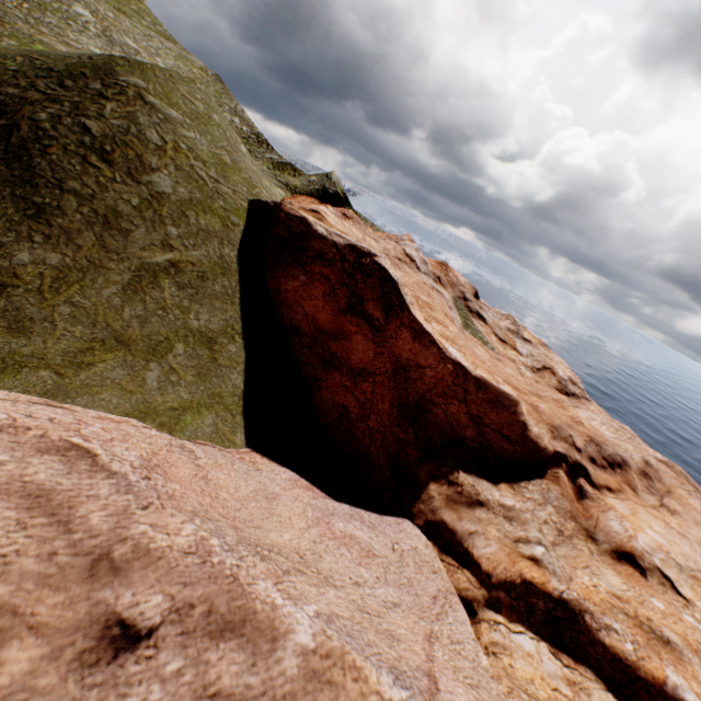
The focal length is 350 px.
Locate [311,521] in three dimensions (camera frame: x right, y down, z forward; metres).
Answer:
(-1.59, 7.01, 14.34)

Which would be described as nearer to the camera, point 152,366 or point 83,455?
point 83,455

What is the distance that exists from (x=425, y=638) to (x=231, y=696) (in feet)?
21.9

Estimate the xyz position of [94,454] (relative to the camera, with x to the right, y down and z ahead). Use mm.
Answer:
(-7987, 3232, 10945)

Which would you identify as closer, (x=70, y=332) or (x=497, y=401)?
(x=70, y=332)

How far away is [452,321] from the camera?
28.8 meters

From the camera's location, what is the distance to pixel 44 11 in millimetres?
33719

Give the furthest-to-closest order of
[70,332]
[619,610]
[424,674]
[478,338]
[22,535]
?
1. [478,338]
2. [619,610]
3. [70,332]
4. [424,674]
5. [22,535]

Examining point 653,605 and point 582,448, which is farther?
point 582,448

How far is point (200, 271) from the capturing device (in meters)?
18.6

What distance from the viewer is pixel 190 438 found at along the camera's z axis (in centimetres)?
1506

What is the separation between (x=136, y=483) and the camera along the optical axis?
10812mm

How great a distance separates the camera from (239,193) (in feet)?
73.4

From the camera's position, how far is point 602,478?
24328 millimetres

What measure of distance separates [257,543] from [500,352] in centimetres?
2967

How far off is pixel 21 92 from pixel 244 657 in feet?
85.7

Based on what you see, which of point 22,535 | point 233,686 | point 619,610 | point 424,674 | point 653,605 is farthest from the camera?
point 653,605

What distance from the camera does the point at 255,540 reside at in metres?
11.8

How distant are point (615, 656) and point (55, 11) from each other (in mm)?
65408

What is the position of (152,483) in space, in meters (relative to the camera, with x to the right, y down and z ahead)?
(-6.43, 4.33, 11.41)

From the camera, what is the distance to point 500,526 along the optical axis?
1873 cm

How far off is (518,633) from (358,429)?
11.4 metres

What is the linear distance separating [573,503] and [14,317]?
30.2 m
